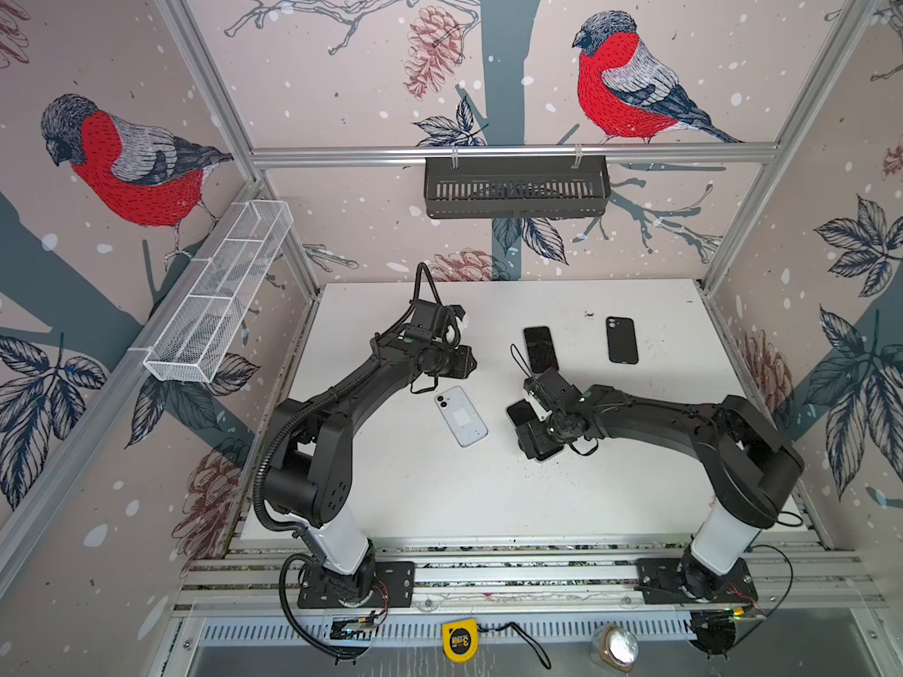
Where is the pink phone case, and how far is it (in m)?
(542, 357), 1.078 m
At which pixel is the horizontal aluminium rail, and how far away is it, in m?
(520, 152), 0.962 m
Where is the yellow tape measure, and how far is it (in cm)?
(456, 635), 68.3 cm
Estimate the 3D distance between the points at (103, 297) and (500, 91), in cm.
79.3
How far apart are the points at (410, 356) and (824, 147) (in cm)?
90.7
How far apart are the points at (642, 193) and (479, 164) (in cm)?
42.4
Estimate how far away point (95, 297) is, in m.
0.616
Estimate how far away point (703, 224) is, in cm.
110.7
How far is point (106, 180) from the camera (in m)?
0.628
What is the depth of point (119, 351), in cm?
64.0
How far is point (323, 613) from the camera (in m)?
0.728
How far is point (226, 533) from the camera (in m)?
0.857
